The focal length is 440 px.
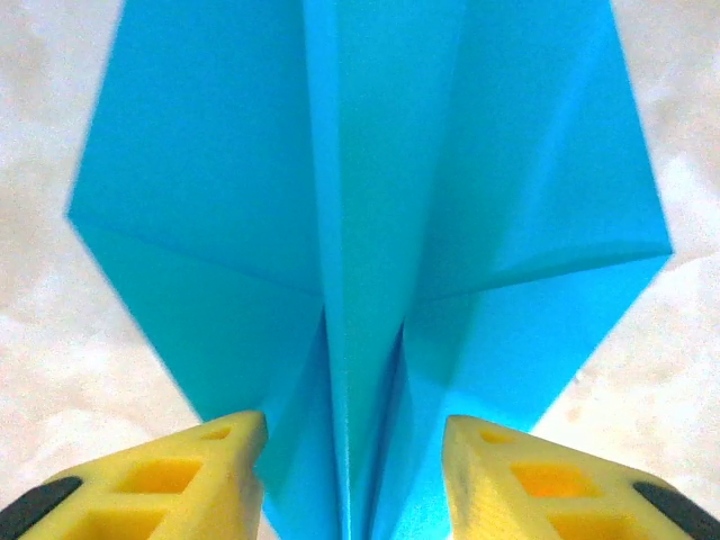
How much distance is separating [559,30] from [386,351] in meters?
0.079

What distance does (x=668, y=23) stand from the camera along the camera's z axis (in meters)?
0.094

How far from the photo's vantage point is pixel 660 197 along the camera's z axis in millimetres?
102

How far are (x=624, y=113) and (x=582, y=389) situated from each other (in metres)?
0.067

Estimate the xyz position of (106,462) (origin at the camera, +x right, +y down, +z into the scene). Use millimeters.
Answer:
(-38, 29, 68)

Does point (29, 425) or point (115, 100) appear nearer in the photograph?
point (115, 100)

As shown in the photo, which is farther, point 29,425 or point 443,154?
point 29,425

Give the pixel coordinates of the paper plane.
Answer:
(371,225)

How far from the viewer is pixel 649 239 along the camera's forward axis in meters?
0.100

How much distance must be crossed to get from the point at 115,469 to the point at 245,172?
0.060 m

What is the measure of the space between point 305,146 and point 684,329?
0.334ft

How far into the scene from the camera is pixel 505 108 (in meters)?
0.096

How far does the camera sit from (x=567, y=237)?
0.099 meters

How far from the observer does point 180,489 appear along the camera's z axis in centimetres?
7.3

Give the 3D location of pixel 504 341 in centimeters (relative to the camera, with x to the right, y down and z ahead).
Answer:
(3.5, 1.5, 10.1)

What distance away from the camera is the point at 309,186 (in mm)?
98

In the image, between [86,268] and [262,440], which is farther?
[86,268]

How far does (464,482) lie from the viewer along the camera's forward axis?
78 mm
